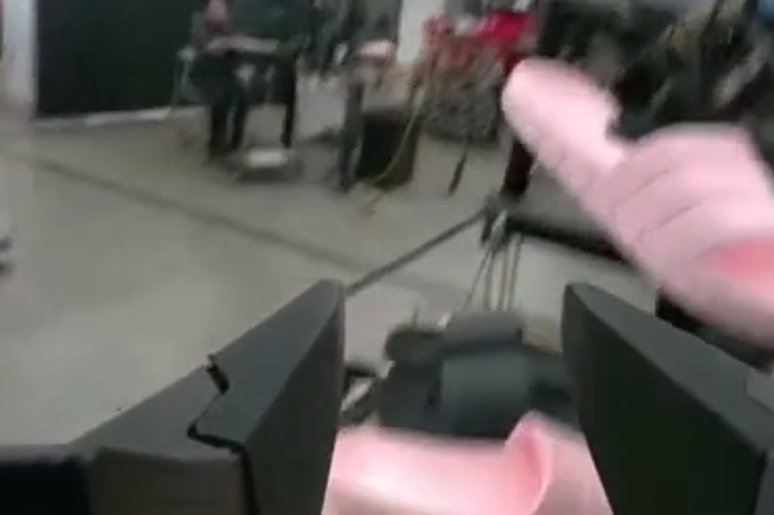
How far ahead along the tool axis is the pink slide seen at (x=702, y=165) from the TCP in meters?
0.346 m.

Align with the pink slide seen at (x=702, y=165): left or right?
Right.

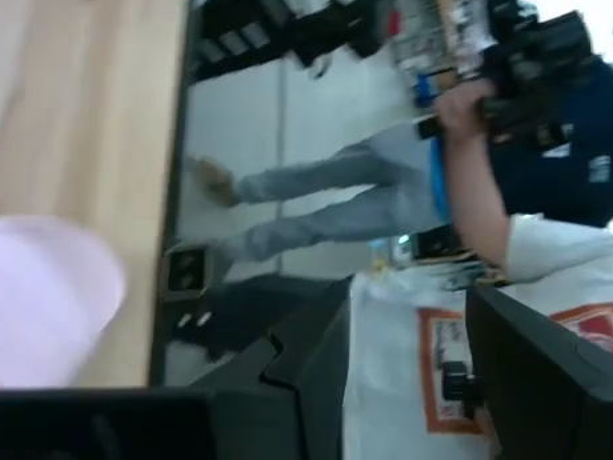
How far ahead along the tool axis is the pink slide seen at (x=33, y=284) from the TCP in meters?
0.104 m.

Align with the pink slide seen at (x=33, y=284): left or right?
Left.

